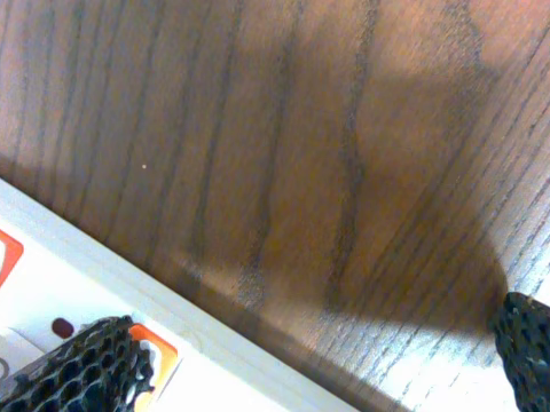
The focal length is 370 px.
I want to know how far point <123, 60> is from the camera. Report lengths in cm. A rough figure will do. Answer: 11
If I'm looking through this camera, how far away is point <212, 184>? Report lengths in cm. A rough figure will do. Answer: 11
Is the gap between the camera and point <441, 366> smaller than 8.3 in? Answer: Yes.
